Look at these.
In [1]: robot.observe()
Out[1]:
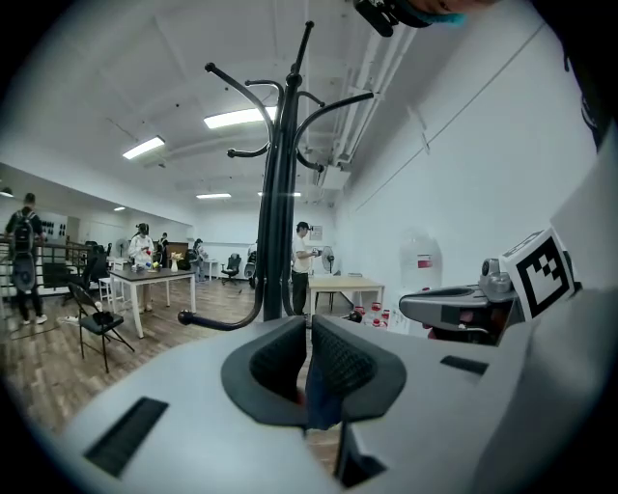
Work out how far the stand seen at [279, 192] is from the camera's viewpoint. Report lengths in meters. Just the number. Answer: 0.24
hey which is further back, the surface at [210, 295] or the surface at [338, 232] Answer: surface at [338, 232]
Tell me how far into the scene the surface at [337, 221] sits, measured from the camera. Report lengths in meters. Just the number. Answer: 5.10
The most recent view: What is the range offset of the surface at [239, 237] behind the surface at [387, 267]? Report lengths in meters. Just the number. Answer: 3.42
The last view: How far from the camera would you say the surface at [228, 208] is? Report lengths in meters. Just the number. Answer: 5.24
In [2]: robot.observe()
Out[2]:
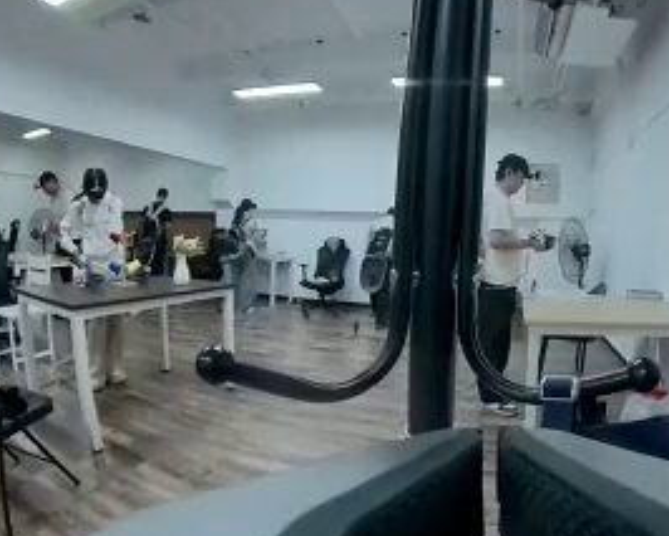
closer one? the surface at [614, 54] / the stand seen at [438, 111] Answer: stand seen at [438, 111]
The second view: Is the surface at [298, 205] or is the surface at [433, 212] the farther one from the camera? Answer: surface at [298, 205]
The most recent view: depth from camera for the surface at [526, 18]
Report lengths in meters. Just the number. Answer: 2.76
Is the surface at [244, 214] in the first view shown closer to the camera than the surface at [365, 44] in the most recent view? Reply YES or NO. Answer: NO
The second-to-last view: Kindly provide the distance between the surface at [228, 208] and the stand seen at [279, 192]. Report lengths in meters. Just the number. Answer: 6.04
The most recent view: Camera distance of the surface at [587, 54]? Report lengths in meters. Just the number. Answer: 2.66
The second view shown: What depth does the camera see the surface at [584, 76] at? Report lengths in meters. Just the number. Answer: 3.65
